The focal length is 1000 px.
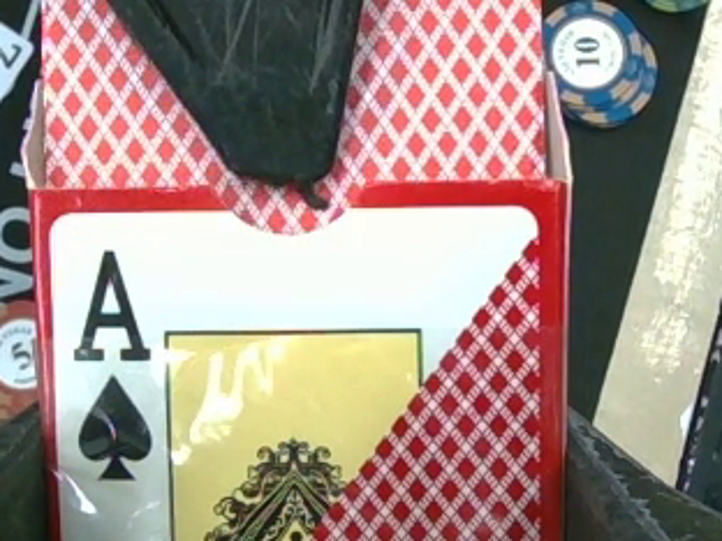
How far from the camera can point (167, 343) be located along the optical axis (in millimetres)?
119

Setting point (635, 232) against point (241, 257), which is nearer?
point (241, 257)

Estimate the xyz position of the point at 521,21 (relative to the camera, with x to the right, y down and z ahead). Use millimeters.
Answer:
(20, -31, 122)

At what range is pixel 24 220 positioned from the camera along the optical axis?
1.279 feet

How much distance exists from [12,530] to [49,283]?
0.096ft

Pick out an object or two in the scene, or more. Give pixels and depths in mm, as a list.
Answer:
- red card box (304, 482): 119 mm

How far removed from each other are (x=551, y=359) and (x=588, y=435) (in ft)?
0.046

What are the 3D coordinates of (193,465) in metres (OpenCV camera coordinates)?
(-0.020, 0.023, 0.120)

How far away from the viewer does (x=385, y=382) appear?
0.118m

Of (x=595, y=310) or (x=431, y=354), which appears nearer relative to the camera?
(x=431, y=354)

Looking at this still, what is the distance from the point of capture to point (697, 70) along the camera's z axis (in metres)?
0.384

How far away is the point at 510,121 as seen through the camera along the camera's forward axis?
0.121 m

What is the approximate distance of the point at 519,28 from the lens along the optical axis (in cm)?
12.1

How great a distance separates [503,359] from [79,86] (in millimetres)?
61

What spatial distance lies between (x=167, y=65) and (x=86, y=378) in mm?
39

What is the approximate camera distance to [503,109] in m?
0.121

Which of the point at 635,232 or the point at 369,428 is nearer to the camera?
the point at 369,428

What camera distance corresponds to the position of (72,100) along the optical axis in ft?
0.401
